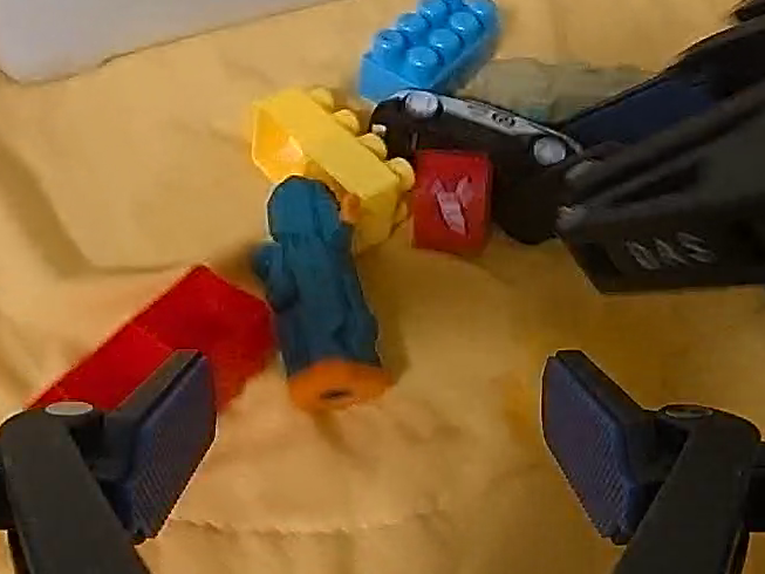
In 'from the camera, the teal toy is on the ___ of the small red block at (x=448, y=200)', which option is incorrect, right or left?
right
From the camera's view, a person staring at the small red block at (x=448, y=200) hears 'look at the yellow brick at (x=327, y=147)'. Which way do they turn, left or right?
left
